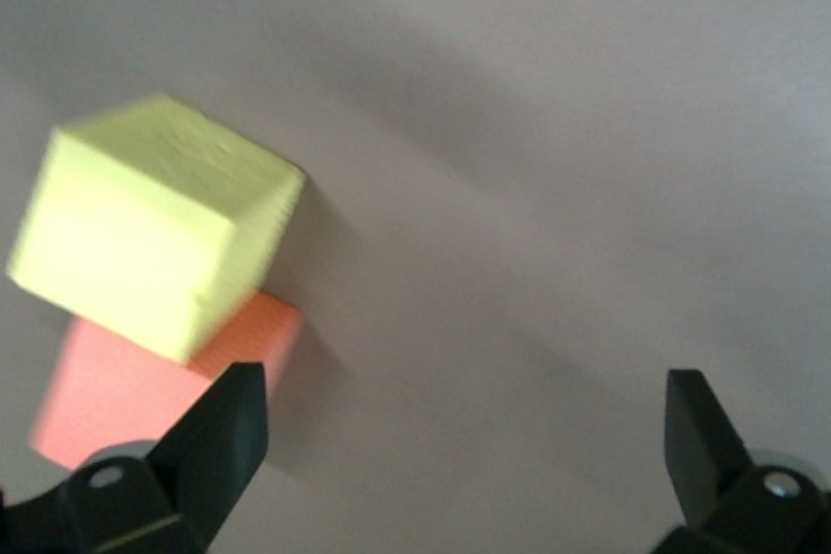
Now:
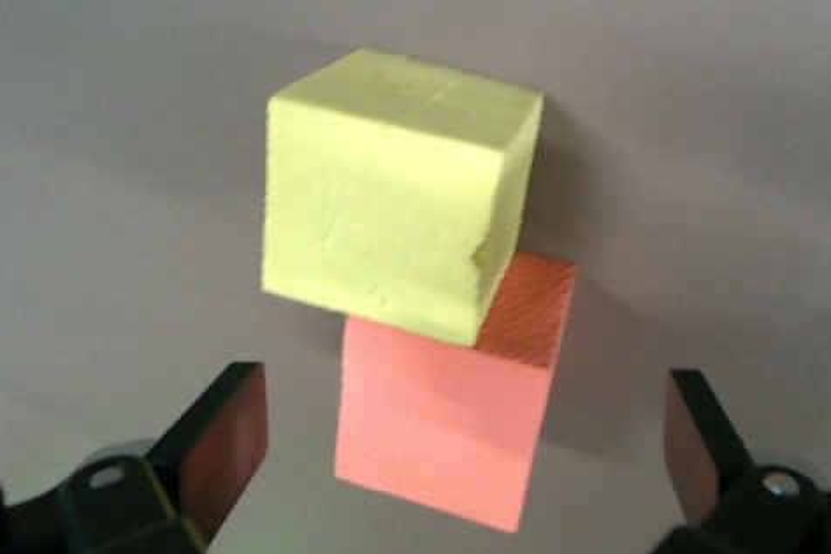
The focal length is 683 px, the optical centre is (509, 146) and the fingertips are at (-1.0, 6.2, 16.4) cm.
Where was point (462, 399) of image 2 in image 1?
[162, 405]
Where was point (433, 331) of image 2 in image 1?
[150, 346]
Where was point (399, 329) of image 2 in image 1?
[123, 338]
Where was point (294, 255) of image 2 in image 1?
[44, 261]
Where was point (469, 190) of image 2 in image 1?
[202, 243]
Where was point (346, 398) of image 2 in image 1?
[57, 383]
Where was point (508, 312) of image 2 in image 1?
[229, 341]
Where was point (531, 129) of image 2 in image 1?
[281, 199]
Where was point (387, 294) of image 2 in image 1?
[117, 308]
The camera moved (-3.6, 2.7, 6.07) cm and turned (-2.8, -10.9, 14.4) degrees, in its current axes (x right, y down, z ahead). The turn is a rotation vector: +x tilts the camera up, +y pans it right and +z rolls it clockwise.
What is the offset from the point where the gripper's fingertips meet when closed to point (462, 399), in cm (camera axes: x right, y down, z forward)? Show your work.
Same point in image 1: (162, 405)
Lens distortion: small
Corrected for the turn = (162, 405) rotated by (2.8, 10.9, -14.4) degrees = (379, 409)
Disparity in x = 379 - 462 = -83 px
Pixels from centre = 379 - 509 = -130 px
Depth = (focal length · move right - pixels from centre · move ahead) / disparity = (683 · (-3.6) - (-130) · 6.07) / (-83) = (-2458.8 - (-789.1)) / (-83) = -1669.7 / (-83) = 20.1 cm
Right of the camera = (x - centre x) · depth / focal length = (462 - 509) · 20.1 / 683 = -1.4 cm
Down from the camera = (y - centre y) · depth / focal length = (399 - 146) · 20.1 / 683 = 7.4 cm
From the fingertips = (right, down, depth) - fingertips = (-1.4, 7.4, 20.1) - (-1.0, 6.2, 16.4) = (-0.4, 1.2, 3.7) cm
Is that point where the fingertips would close? no
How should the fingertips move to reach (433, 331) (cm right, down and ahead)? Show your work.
Same point in image 1: (150, 346)
Lens distortion: small
Corrected for the turn = (150, 346) rotated by (2.8, 10.9, -14.4) degrees = (355, 359)
Disparity in x = 355 - 433 = -78 px
Pixels from centre = 355 - 509 = -154 px
Depth = (focal length · move right - pixels from centre · move ahead) / disparity = (683 · (-3.6) - (-154) · 6.07) / (-78) = (-2458.8 - (-934.78)) / (-78) = -1524.02 / (-78) = 19.5 cm
Right of the camera = (x - centre x) · depth / focal length = (433 - 509) · 19.5 / 683 = -2.2 cm
Down from the camera = (y - centre y) · depth / focal length = (331 - 146) · 19.5 / 683 = 5.3 cm
From the fingertips = (right, down, depth) - fingertips = (-2.2, 5.3, 19.5) - (-1.0, 6.2, 16.4) = (-1.2, -0.9, 3.1) cm
Is that point where the fingertips would close? no
